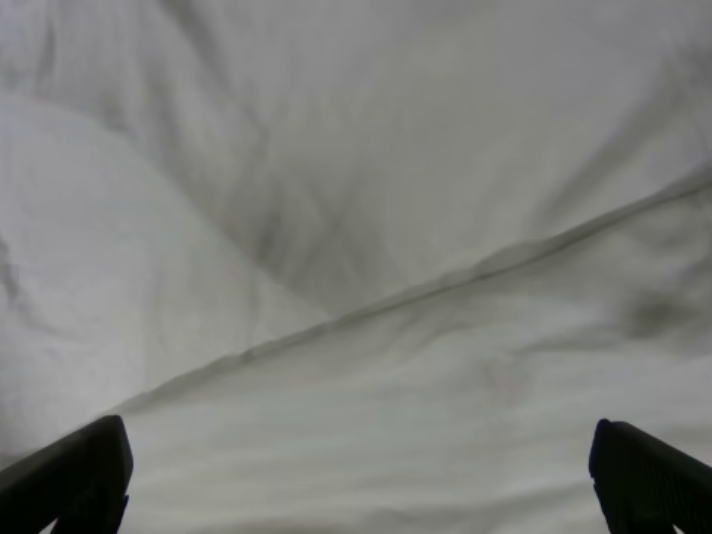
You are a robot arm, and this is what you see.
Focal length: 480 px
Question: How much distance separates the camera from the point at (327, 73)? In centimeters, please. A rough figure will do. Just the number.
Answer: 17

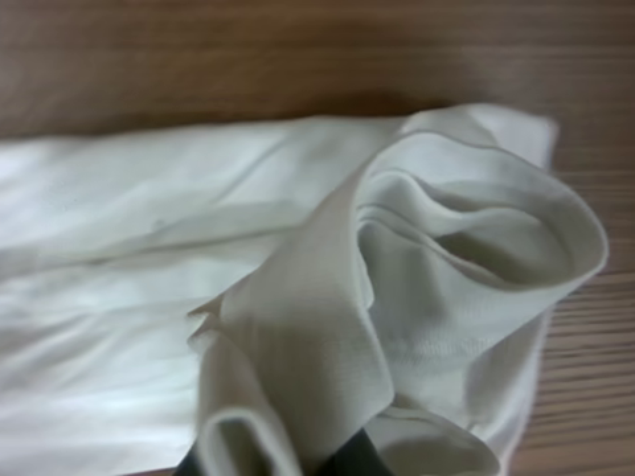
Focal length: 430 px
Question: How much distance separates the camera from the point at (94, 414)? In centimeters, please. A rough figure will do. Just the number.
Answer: 16

